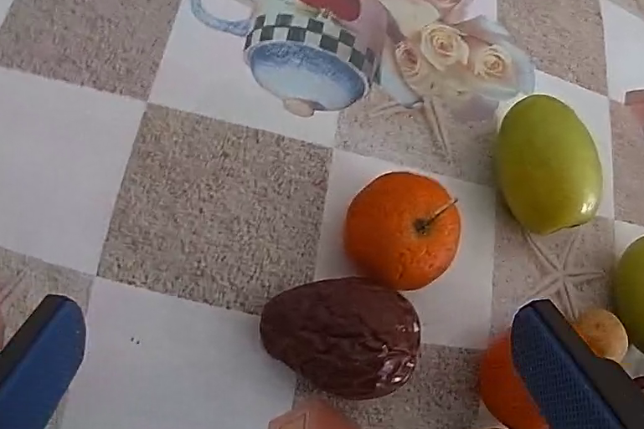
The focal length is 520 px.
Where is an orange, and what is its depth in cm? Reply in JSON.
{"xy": [403, 226], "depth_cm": 14.3}
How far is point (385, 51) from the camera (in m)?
0.198
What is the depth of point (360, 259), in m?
0.148
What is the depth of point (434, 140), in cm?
18.9
